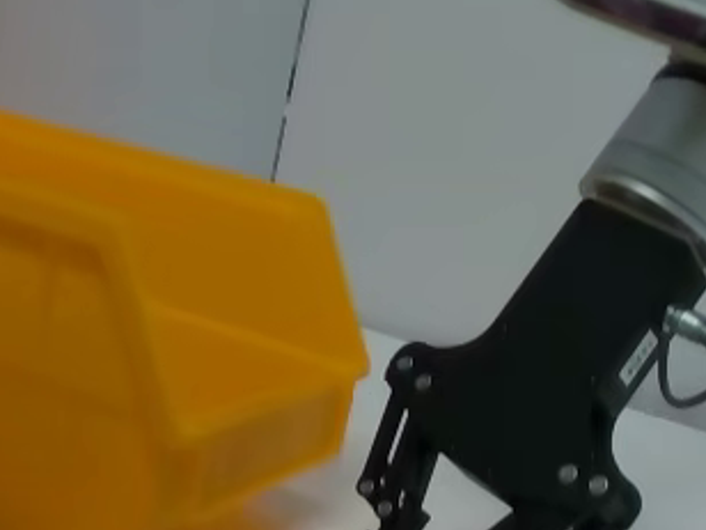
- How far off is the surface at (436, 281) from whoever took this picture? (Unit: mm) A rough figure will do.
- 863 mm.
- Tell which is farther away: the surface at (603, 347) or the surface at (106, 40).
- The surface at (106, 40).
- Identify whichever of the surface at (445, 361) and the surface at (127, 53) lies farther from the camera.
- The surface at (127, 53).
- Give the depth of the surface at (393, 40) relative to the camera. (Unit: mm) A rough figure will do.
- 856 mm.
- Can you estimate how far the surface at (633, 363) is from the surface at (127, 53)? (Unit: mm) A rough figure will do.
- 390 mm.
- How far back from the lens is the surface at (633, 363)? (Unit: mm) A rough figure will do.
- 416 mm.
- What is the direct line distance between the surface at (603, 347) and the surface at (445, 361)? (Unit: mm) A rough figure will do.
- 49 mm.
